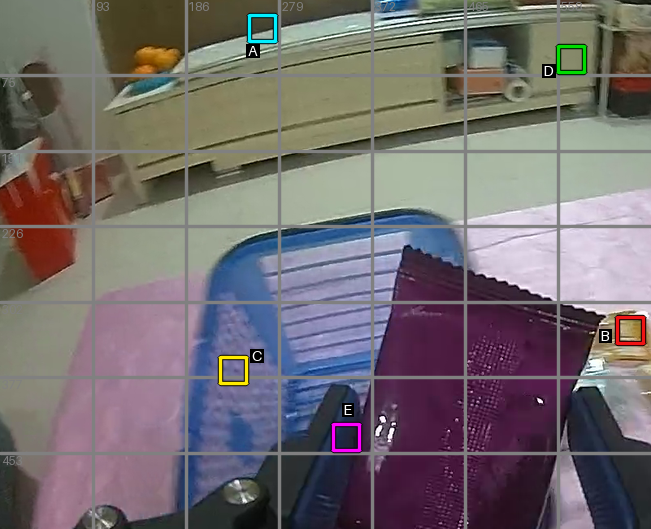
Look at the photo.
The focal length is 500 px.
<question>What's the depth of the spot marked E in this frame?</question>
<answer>Around 104 mm</answer>
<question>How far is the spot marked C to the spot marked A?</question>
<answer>Around 1744 mm</answer>
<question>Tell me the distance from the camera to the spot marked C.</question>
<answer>Around 339 mm</answer>
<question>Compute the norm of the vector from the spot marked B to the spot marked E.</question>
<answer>Around 373 mm</answer>
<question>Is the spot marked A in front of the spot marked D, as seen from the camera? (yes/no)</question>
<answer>No</answer>
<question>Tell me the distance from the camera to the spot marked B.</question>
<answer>Around 373 mm</answer>
